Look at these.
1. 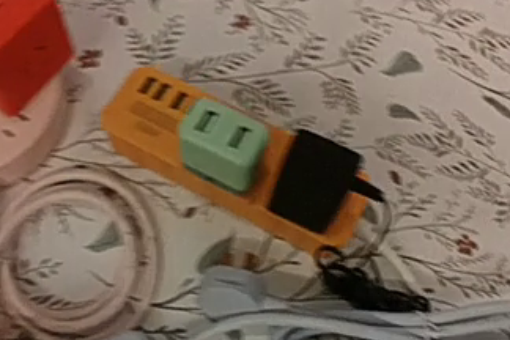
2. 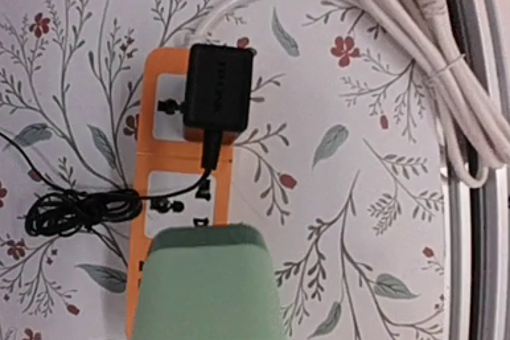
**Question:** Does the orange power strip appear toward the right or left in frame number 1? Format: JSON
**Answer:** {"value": "left"}

